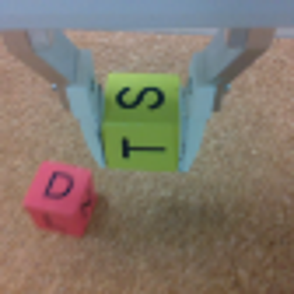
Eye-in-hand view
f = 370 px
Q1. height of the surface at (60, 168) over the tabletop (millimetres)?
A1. about 35 millimetres

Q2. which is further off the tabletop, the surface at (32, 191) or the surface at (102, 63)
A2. the surface at (32, 191)

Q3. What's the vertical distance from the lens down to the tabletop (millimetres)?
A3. about 244 millimetres

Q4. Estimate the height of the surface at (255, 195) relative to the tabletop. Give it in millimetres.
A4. about 0 millimetres

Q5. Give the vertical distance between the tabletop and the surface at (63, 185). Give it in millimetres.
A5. about 36 millimetres

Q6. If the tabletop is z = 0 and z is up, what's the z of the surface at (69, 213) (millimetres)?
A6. about 37 millimetres

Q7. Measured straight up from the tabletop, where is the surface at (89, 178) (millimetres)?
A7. about 36 millimetres

